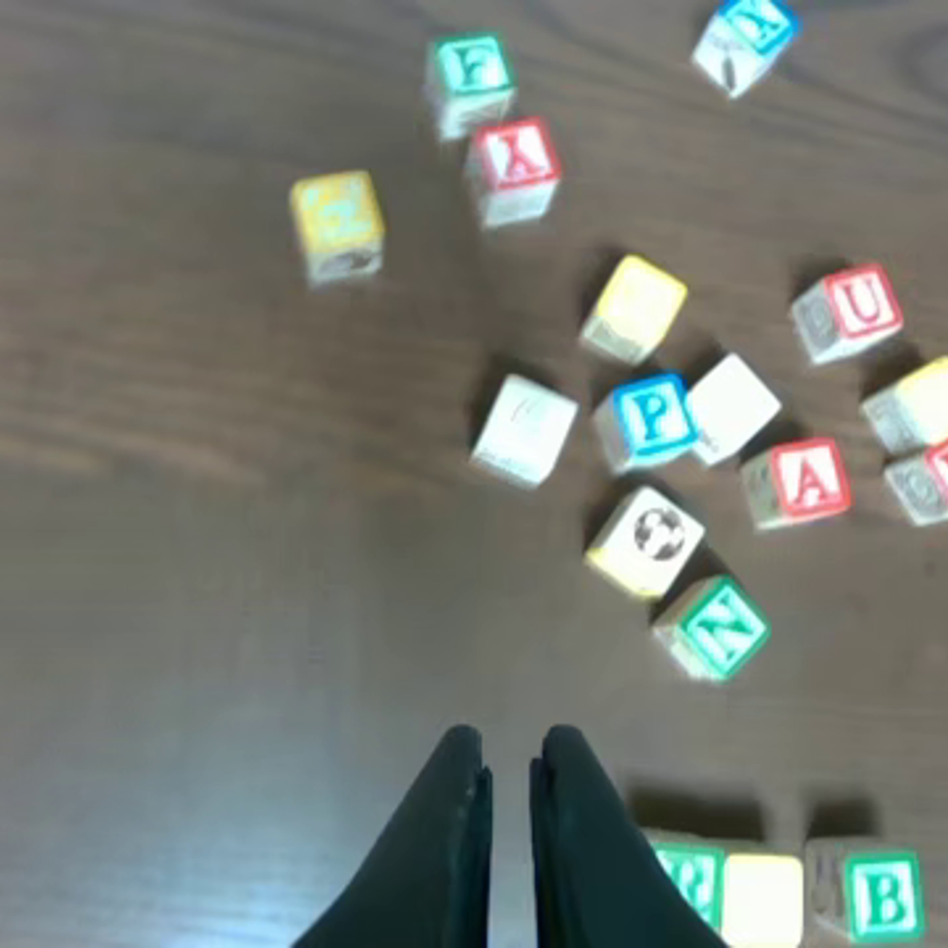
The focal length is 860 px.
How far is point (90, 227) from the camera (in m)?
0.35
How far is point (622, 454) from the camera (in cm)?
34.6
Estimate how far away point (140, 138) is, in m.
0.36
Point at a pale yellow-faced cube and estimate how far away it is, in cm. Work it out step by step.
Pixel: (641, 301)
Endpoints: (610, 356), (658, 270)
Apparent span = √((658 − 610)² + (356 − 270)²) = 98 px
True span ≈ 4.0 cm
Depth = focal length × true span ÷ apparent span = 860 × 4.0 ÷ 98 = 35.1 cm
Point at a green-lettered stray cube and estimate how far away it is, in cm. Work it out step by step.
Pixel: (712, 628)
Endpoints: (680, 596), (747, 663)
Apparent span = √((747 − 680)² + (663 − 596)²) = 95 px
True span ≈ 3.5 cm
Depth = focal length × true span ÷ apparent span = 860 × 3.5 ÷ 95 = 31.7 cm
